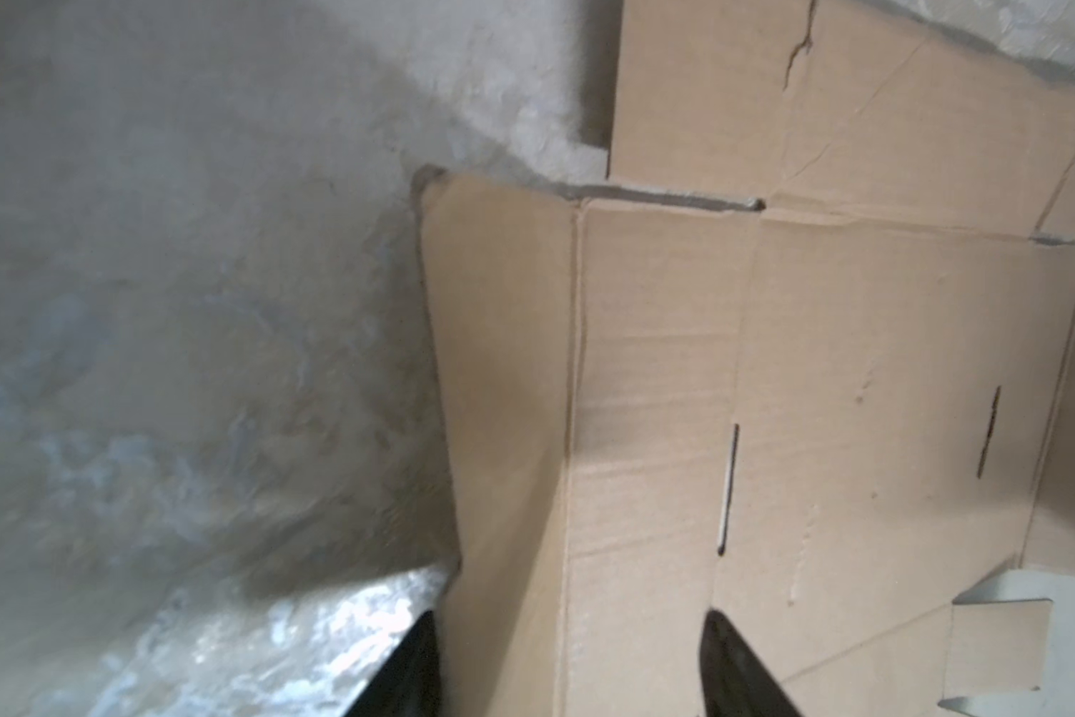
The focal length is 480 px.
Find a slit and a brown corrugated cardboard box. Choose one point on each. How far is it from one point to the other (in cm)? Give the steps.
Slit: pixel (735, 424), depth ≈ 14.0 cm
Brown corrugated cardboard box: pixel (825, 404), depth ≈ 15.6 cm
Gap across the image ≈ 3.5 cm
Depth gap = 15.6 - 14.0 = 1.6 cm
Total distance = √(gap across the image² + depth gap²) = √(3.5² + 1.6²) = 3.8 cm
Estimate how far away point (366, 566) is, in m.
0.103
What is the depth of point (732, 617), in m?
0.156
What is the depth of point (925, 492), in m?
0.193
